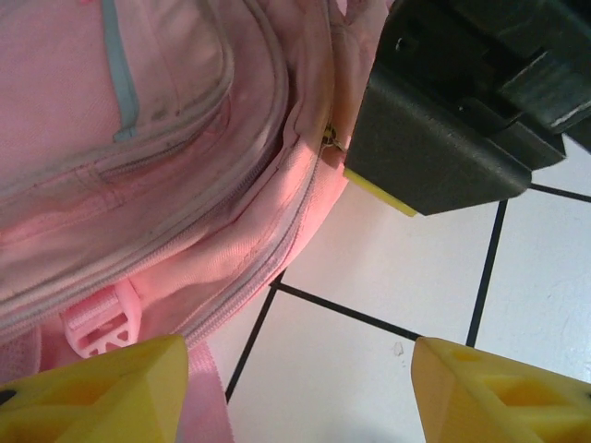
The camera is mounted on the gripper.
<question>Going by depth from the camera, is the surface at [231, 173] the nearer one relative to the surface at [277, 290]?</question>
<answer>yes</answer>
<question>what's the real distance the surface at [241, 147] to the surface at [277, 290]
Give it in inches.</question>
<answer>3.2 inches</answer>
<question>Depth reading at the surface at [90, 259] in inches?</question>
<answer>5.7 inches</answer>
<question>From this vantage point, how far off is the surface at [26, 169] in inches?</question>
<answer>6.3 inches</answer>
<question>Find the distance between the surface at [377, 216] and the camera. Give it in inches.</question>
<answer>8.1 inches</answer>
